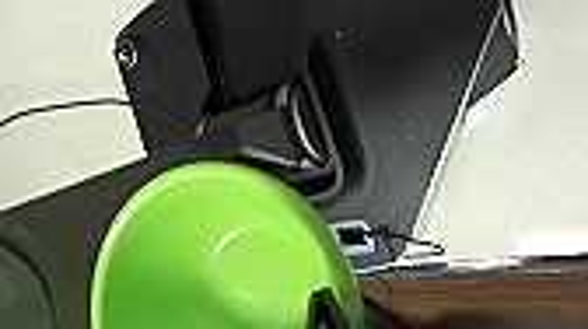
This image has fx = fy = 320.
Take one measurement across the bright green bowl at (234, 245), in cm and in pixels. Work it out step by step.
Real span ≈ 12.1 cm
Edges: (103, 245), (337, 245)
Span in the image = 337 - 103 = 234 px
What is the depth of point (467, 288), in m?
0.739
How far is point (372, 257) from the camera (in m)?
0.448
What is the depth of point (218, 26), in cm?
56.9
